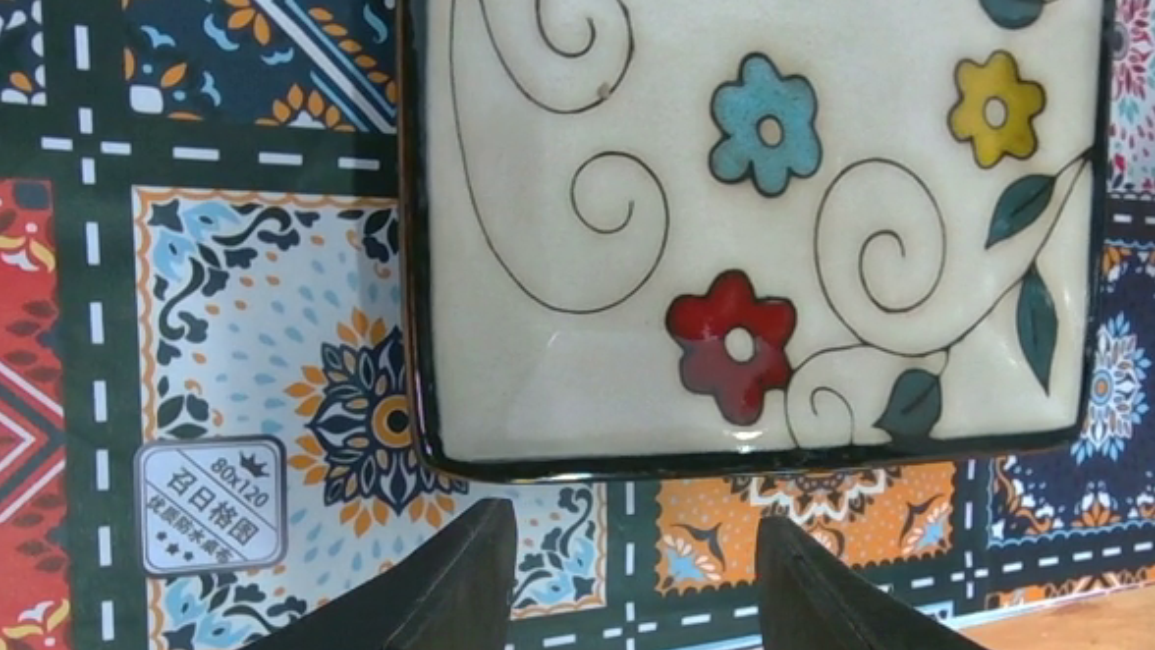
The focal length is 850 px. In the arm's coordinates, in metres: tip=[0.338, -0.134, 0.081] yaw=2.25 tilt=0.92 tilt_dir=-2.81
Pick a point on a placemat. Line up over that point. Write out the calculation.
Placemat: at (103, 112)
Where the gripper would land: (544, 499)
Error right in the image ≈ -0.091 m
Error up in the image ≈ 0.080 m
Image right, in the arm's axes = (cos(yaw), sin(yaw)) = (cos(2.25), sin(2.25)) = (-0.628, 0.778)
Image up, in the arm's axes = (-sin(yaw), cos(yaw)) = (-0.778, -0.628)
Move = error right * image right + error up * image up = -0.091 * (-0.628, 0.778) + 0.080 * (-0.778, -0.628) = (-0.005, -0.121) m
Goal = tip + move = (0.338, -0.134) + (-0.005, -0.121) = (0.333, -0.255) m
Length of the move = sqrt((-0.005)^2 + (-0.121)^2) = 0.121 m
Lined up before the move (within 0.02 m)? 0.121 >= 0.02, so no
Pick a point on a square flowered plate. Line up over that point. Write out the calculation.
Square flowered plate: at (757, 152)
Where the gripper would land: (544, 499)
Error right in the image ≈ 0.057 m
Error up in the image ≈ 0.089 m
Image right, in the arm's axes = (cos(yaw), sin(yaw)) = (cos(2.25), sin(2.25)) = (-0.628, 0.778)
Image up, in the arm's axes = (-sin(yaw), cos(yaw)) = (-0.778, -0.628)
Move = error right * image right + error up * image up = 0.057 * (-0.628, 0.778) + 0.089 * (-0.778, -0.628) = (-0.105, -0.012) m
Goal = tip + move = (0.338, -0.134) + (-0.105, -0.012) = (0.233, -0.146) m
Length of the move = sqrt((-0.105)^2 + (-0.012)^2) = 0.106 m
Lined up before the move (within 0.02 m)? 0.106 >= 0.02, so no
